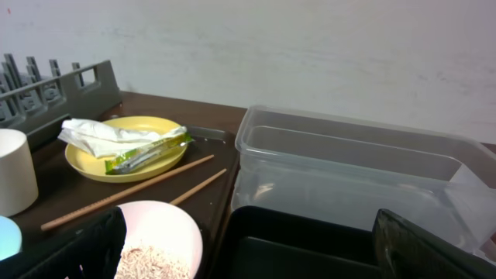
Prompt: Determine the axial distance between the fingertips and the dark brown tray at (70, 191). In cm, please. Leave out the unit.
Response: 19.5

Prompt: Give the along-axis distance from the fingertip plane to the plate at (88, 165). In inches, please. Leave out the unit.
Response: 9.8

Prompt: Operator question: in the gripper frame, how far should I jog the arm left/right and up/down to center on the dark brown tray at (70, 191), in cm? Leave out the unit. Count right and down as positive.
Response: -23.2, 12.8

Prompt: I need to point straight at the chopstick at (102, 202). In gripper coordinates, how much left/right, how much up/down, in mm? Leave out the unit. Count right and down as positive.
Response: -179, 130

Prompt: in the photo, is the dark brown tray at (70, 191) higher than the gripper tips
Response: yes

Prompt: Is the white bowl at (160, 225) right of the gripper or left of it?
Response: left

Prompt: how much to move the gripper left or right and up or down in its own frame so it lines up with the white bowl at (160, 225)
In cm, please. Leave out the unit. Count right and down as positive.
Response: -8.9, 11.9

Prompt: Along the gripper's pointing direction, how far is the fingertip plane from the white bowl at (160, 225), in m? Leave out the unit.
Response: 0.126

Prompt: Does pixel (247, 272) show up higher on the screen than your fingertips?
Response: no

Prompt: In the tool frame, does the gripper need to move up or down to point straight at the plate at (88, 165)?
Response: down

